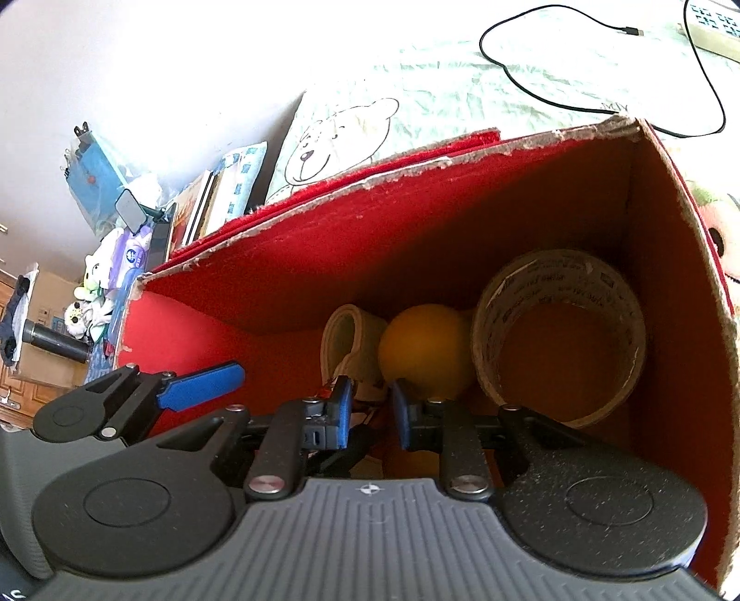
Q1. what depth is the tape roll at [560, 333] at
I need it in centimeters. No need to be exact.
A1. 18 cm

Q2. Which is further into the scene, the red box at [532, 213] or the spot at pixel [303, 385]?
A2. the spot at pixel [303, 385]

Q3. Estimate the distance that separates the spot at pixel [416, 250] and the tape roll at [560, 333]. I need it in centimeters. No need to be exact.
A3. 10 cm

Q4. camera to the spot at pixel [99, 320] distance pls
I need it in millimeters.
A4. 596 mm

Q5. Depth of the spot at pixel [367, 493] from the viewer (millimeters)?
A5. 53 mm

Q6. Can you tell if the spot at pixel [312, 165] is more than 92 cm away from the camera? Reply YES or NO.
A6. NO

